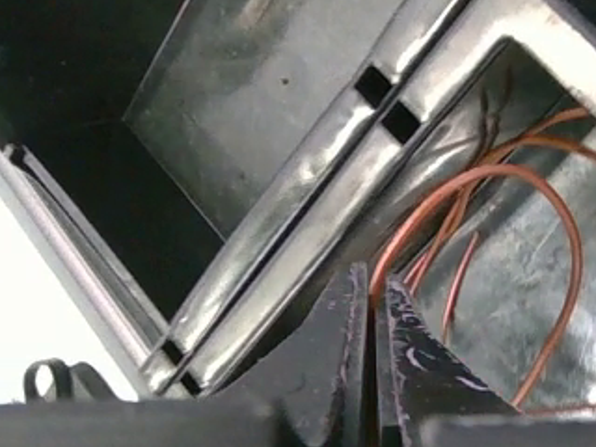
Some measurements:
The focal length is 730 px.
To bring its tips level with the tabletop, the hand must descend 8 centimetres.
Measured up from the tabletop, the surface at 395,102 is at 8 centimetres.
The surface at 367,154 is 8 centimetres above the tabletop.
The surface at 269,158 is 0 centimetres above the tabletop.
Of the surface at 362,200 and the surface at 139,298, the surface at 139,298 is lower.
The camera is 20 centimetres above the tabletop.
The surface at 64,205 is 4 centimetres above the tabletop.
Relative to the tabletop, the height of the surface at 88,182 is 3 centimetres.
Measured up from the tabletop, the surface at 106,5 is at 3 centimetres.
